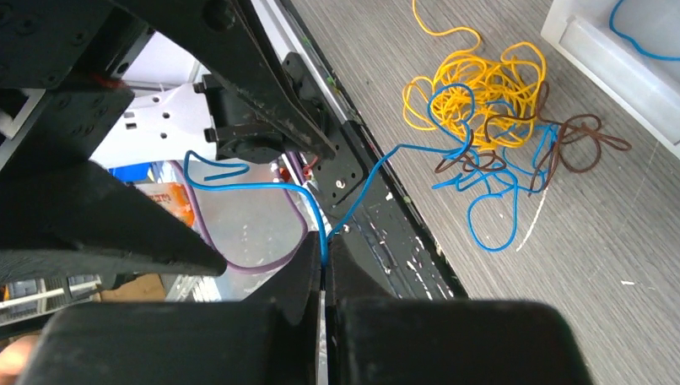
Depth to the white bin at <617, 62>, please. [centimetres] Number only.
21.0

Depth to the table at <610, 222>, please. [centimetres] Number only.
25.7

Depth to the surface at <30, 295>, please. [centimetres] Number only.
279.7

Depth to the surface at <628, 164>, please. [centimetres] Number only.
24.6

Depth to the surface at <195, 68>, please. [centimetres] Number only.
64.0

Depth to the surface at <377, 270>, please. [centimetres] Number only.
40.9

